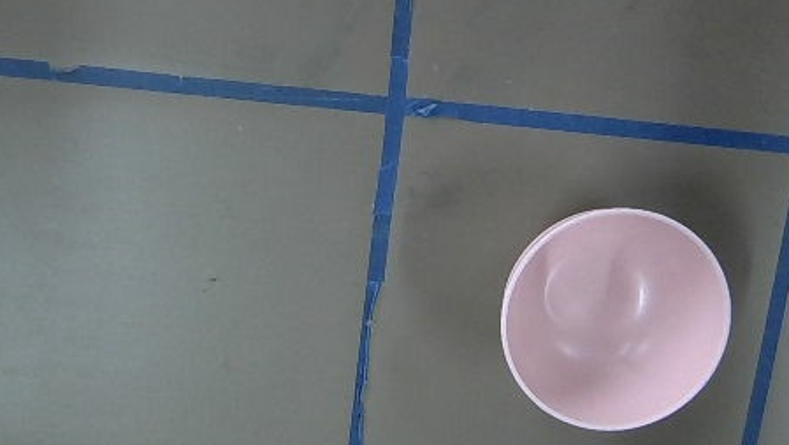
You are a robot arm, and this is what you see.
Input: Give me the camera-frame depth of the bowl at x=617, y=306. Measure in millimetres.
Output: 474 millimetres
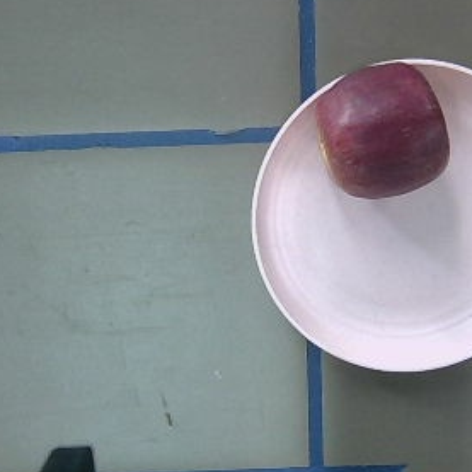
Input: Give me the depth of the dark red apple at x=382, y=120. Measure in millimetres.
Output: 434 millimetres
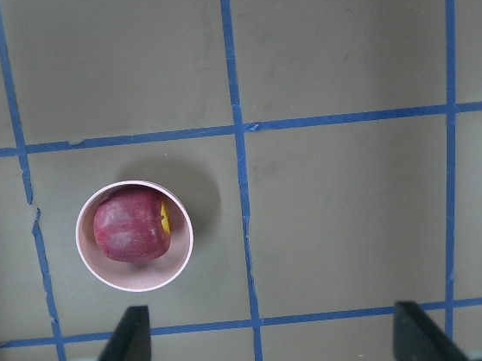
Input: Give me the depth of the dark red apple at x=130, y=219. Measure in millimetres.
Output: 391 millimetres
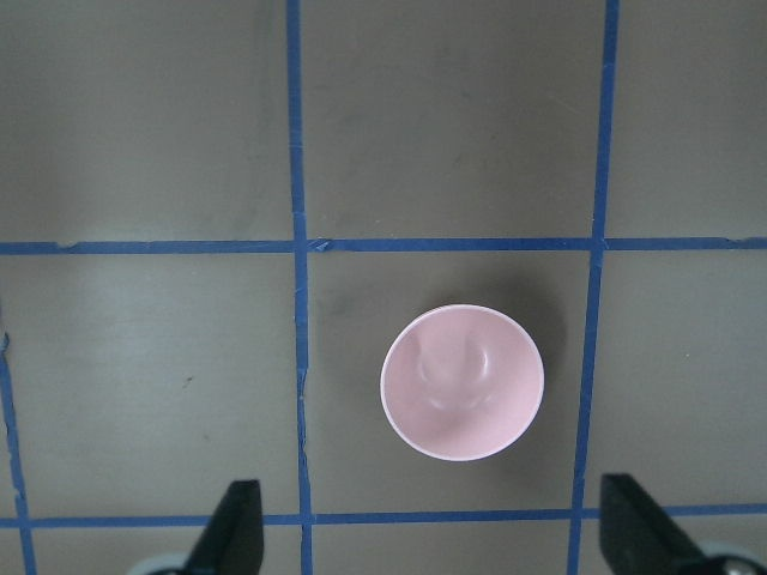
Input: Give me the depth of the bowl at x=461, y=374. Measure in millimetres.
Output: 459 millimetres
